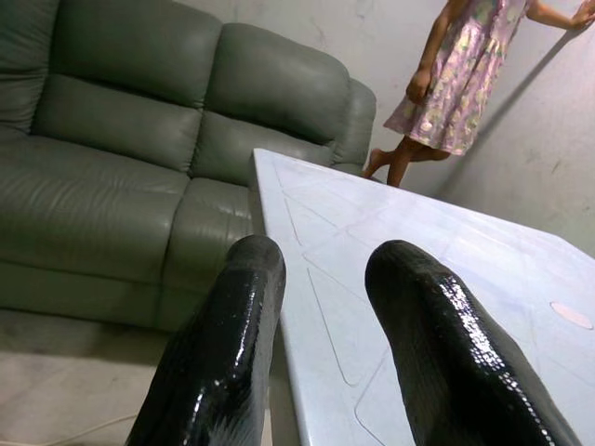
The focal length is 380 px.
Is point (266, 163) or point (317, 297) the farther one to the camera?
point (266, 163)

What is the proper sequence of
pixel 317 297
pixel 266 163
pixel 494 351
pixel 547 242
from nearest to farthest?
pixel 494 351 → pixel 317 297 → pixel 266 163 → pixel 547 242

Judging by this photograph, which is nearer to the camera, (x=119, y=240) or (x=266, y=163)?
(x=266, y=163)

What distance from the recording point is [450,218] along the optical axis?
725 millimetres

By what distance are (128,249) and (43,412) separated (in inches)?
15.49

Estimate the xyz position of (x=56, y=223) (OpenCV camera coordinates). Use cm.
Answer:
(-55.2, 0.9, 84.6)

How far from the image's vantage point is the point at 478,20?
103.9cm

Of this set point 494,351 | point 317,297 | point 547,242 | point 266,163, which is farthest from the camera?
point 547,242

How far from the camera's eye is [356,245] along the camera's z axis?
0.445 metres

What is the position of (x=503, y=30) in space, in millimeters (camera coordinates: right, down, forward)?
(562, -528, 1057)

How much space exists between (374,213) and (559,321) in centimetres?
27.2

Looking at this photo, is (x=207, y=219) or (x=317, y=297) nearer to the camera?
(x=317, y=297)

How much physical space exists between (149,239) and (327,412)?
0.782m

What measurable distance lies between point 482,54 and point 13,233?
4.160 ft

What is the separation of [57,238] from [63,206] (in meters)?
0.073

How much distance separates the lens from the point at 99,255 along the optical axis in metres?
0.884

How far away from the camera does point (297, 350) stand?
0.246 meters

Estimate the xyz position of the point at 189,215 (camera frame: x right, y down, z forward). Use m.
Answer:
(-0.288, -0.011, 0.970)

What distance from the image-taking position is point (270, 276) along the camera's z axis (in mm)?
84

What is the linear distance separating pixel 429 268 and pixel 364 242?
1.275 feet

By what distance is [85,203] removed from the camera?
87.5 cm

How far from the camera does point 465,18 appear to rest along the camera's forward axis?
104.1cm

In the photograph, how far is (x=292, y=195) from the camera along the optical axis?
0.539 metres
